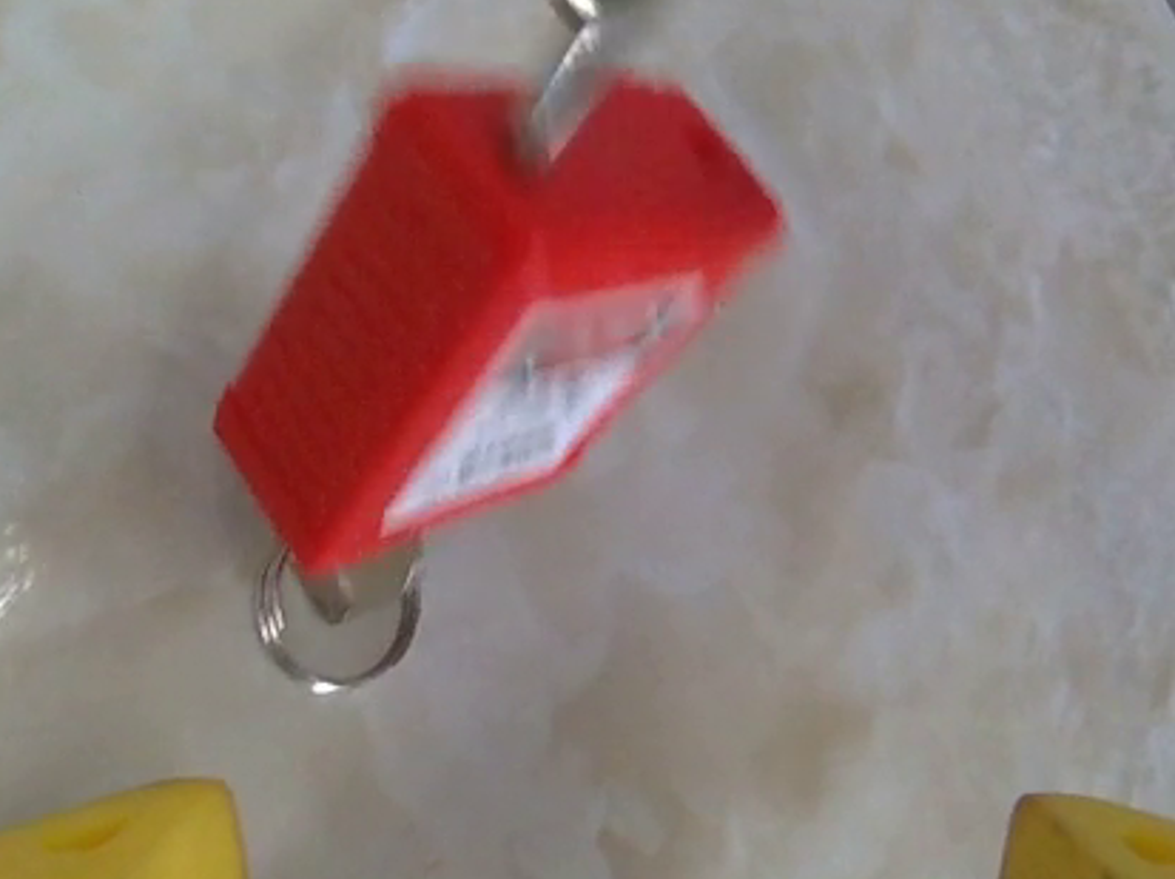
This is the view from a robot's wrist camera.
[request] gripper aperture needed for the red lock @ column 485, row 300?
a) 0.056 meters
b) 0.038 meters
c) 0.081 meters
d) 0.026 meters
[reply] a
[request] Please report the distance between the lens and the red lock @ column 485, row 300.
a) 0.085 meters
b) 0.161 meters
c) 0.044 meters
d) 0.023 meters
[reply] a
